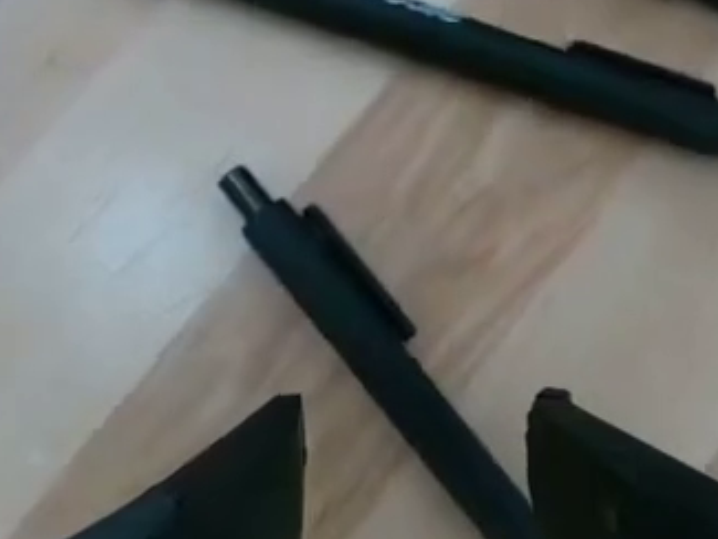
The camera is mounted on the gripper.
1. What's the left-right and up-down distance between where the gripper is pointing and the black pen near (374,330)?
Left: 0.7 cm / up: 0.9 cm.
2. What forward distance along the gripper's axis separates the fingertips from the black pen near (374,330)?
1.8 cm.
